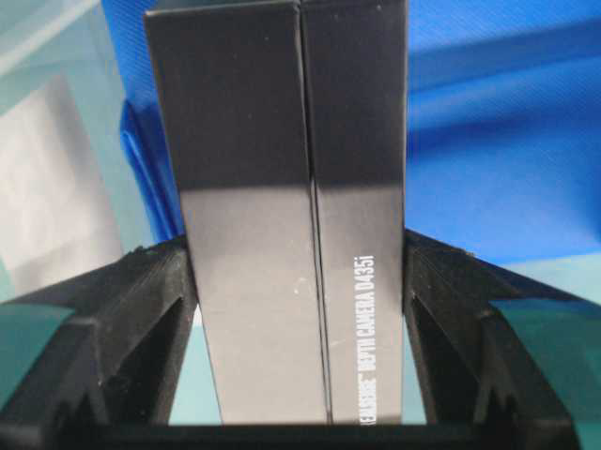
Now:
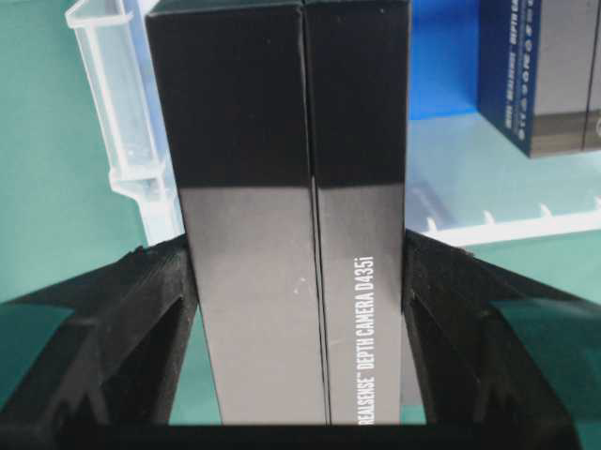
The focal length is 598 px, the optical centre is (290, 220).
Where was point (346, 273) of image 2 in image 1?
moved
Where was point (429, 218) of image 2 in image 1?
out of view
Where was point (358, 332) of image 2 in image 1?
moved
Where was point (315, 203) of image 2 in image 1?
moved
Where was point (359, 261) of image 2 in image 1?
moved
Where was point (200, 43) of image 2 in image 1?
moved
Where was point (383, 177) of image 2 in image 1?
moved
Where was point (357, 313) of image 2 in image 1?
moved
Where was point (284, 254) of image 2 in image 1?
moved
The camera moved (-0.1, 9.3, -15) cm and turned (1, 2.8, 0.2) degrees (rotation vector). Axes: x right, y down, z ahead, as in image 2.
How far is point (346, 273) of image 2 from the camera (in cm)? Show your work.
Same point in image 1: it moved, so can't triangulate
Depth ≈ 15.1 cm
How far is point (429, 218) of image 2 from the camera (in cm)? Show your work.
Same point in image 1: out of view, so can't triangulate
Depth ≈ 33.2 cm
